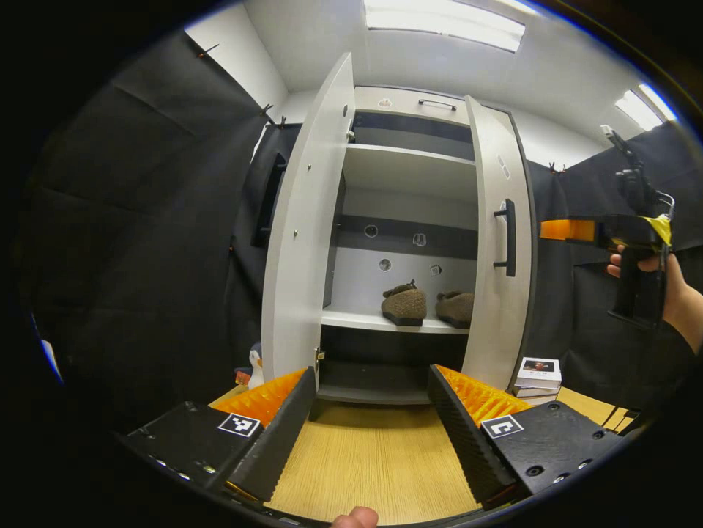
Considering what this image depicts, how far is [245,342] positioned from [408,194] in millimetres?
963

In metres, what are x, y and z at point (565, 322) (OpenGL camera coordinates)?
(1.131, -0.359, -0.824)

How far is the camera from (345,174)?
2.152 ft

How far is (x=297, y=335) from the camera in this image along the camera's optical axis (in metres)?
0.308

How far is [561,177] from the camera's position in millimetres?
836

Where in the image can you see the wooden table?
(371, 462)

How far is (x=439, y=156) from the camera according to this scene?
48.1cm

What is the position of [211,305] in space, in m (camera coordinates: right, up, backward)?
(-0.609, -0.195, -0.866)

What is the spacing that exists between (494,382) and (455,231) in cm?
53.4

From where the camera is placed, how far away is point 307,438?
1.240 feet

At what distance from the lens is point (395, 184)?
67.8 cm

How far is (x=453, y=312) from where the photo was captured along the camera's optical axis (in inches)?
17.77

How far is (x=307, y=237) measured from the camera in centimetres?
31.7

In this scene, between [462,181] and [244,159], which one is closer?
[462,181]

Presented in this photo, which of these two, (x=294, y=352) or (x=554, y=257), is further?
(x=554, y=257)

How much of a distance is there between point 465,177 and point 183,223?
96.1 centimetres

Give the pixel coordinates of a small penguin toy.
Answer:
(255, 362)

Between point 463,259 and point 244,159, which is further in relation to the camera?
point 244,159

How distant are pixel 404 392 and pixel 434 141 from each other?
815mm
